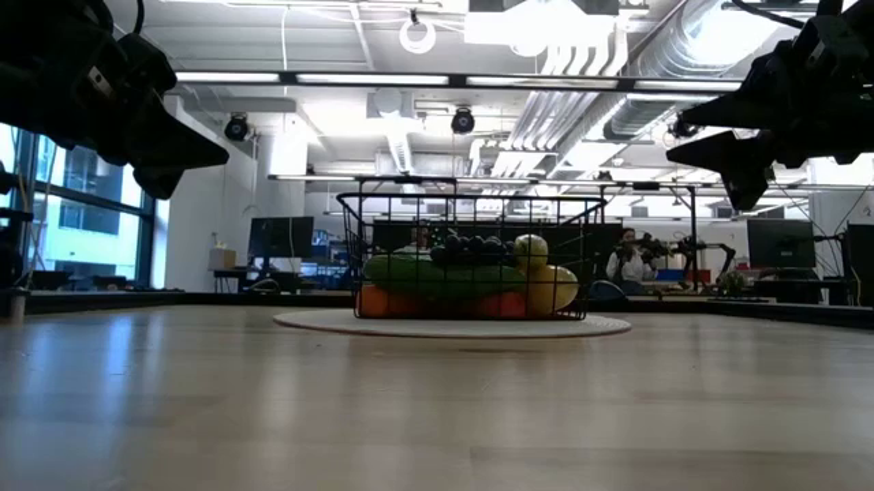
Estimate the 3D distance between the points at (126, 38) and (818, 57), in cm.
56.6
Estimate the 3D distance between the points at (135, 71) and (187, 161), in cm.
9.3
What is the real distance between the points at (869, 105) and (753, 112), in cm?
9.4
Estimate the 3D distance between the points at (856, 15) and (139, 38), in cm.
63.5
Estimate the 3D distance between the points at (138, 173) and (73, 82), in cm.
14.9
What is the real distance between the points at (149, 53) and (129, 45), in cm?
1.8
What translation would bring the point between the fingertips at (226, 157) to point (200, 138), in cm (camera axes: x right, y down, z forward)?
-1.8, -1.5, -1.1
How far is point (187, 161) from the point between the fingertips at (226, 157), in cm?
3.1
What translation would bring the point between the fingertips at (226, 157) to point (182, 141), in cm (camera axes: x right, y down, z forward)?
-3.0, -1.1, -1.8
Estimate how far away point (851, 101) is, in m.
0.365
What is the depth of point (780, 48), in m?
0.408
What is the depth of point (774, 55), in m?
0.410
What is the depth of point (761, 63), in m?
0.420
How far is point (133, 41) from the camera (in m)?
0.396
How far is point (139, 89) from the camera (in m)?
0.412
